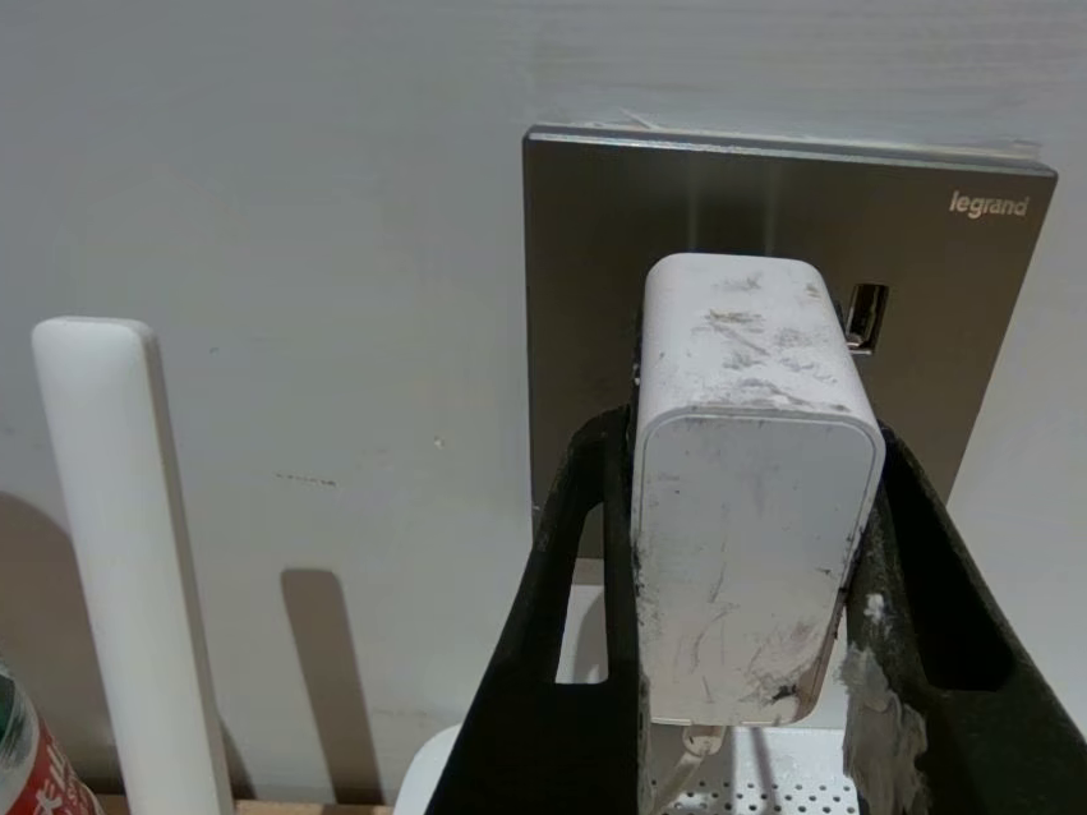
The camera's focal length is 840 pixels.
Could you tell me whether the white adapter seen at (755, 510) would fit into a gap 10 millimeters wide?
no

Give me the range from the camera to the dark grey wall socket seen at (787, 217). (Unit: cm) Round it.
15 centimeters

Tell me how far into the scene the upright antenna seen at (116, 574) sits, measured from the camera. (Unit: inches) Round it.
5 inches

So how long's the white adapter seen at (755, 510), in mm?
71 millimeters

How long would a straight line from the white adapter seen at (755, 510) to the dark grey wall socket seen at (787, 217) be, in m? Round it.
0.07 meters

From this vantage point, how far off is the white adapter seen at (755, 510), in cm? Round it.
10 centimeters

